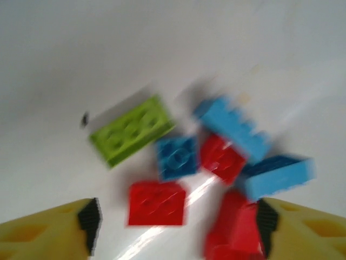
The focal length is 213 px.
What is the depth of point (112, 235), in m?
0.185
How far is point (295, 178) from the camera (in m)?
0.187
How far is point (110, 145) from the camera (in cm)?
16.8
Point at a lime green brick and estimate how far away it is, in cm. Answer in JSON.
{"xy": [132, 133], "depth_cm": 17.1}
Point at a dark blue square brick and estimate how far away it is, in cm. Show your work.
Position in the image: (177, 157)
Edges: (176, 137), (179, 178)
Apparent size = sqrt((179 - 176)^2 + (178 - 137)^2) = 41 px
Real size: about 3.3 cm
Depth = focal length * real size / apparent size = 213 * 3.3 / 41 = 17.1 cm
